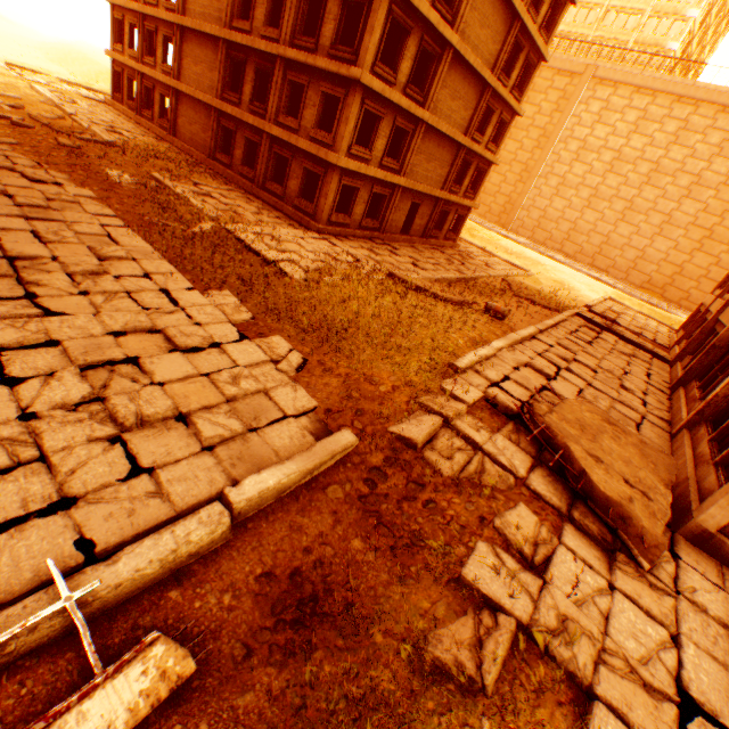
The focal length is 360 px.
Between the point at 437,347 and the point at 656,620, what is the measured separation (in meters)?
6.22

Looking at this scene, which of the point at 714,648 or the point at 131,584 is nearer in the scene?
the point at 131,584

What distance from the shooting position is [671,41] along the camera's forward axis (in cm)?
4281

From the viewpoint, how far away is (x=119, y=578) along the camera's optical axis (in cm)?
371

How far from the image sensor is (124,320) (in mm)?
7344

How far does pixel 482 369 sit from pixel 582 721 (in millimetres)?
6903

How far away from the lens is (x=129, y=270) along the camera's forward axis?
9195mm

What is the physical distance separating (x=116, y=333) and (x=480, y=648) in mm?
7662

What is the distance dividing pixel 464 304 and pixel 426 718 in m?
11.8

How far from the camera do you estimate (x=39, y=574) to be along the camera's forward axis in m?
3.65

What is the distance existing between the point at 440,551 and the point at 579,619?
178 centimetres

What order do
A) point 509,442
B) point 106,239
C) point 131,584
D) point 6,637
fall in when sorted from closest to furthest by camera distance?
point 6,637
point 131,584
point 509,442
point 106,239

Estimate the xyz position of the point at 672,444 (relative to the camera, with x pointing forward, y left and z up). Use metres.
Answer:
(9.99, -8.45, -2.20)

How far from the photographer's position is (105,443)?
507 cm

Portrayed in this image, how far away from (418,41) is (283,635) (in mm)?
21029

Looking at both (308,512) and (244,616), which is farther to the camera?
(308,512)

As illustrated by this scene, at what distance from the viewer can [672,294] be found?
40.1m

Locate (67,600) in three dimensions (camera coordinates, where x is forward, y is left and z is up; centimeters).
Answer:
(336, 273, -218)

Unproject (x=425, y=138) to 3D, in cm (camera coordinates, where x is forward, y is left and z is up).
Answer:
(1972, -330, 1223)

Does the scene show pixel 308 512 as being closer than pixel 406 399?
Yes

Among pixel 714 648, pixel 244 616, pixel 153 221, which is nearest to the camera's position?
pixel 244 616

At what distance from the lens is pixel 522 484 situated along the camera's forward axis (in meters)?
6.52

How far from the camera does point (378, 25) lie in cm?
1405
